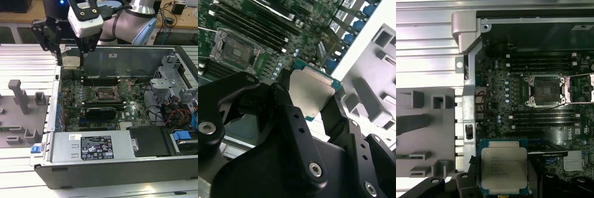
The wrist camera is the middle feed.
Prompt: Determine whether the cpu at 312,92 is located at a distance greater than 10 inches from the camera.
A: Yes
B: No
Response: B: No

Prompt: If I'm looking through this camera, how far away is the spot at 370,63?
A: 7.8 inches
B: 14.7 inches
Response: B: 14.7 inches

Prompt: How far back from the spot at 291,141 is the spot at 319,116 along the optical axis?
A: 24.2 inches
B: 15.6 inches
Response: B: 15.6 inches

Prompt: Which one is more in the foreground, the spot at 245,95 or the spot at 300,9?
A: the spot at 300,9
B: the spot at 245,95
Response: B: the spot at 245,95

